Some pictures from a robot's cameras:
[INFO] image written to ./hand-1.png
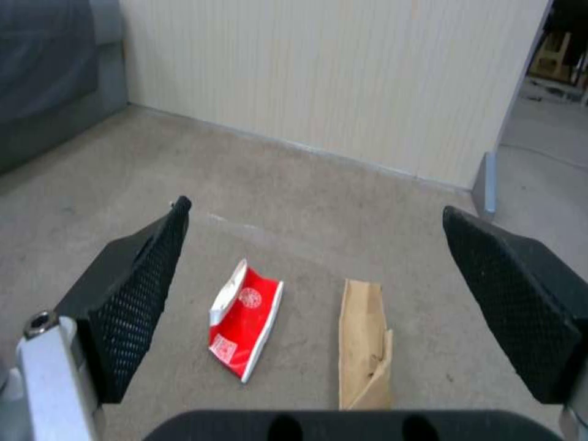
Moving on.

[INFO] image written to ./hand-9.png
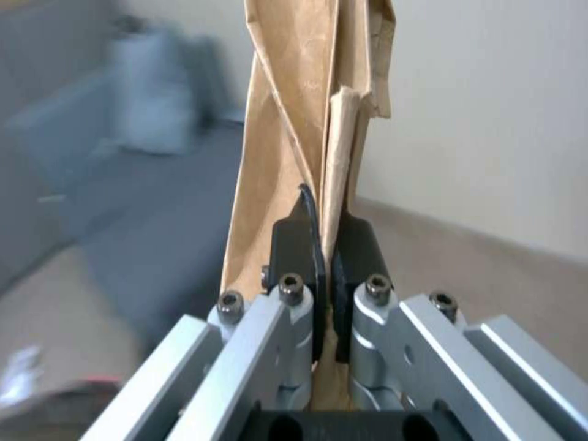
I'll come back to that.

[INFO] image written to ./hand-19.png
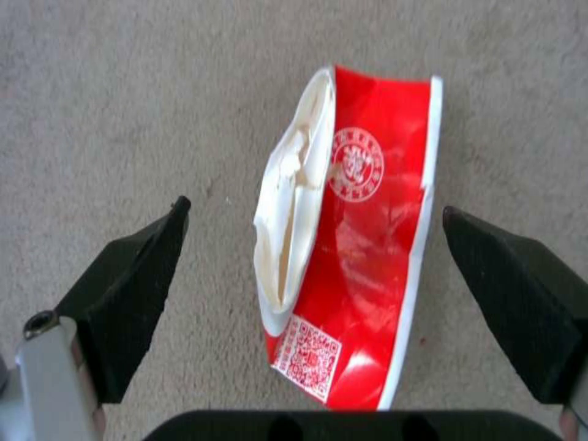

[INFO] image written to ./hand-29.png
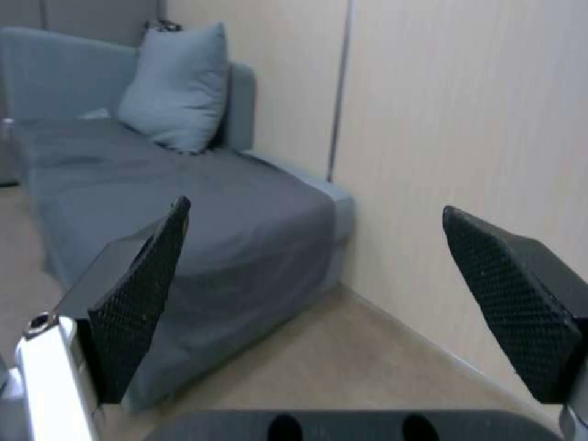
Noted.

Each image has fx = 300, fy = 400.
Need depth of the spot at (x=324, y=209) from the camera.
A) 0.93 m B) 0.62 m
A) 0.93 m
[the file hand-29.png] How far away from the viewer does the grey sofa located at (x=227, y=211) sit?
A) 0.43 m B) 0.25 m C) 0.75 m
C) 0.75 m
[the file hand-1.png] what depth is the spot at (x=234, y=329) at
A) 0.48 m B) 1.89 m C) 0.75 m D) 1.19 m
A) 0.48 m
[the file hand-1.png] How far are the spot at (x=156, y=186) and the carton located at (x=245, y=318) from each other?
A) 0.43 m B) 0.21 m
A) 0.43 m
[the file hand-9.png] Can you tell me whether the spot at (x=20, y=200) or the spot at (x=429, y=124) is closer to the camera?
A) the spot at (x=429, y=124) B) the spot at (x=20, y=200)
A) the spot at (x=429, y=124)
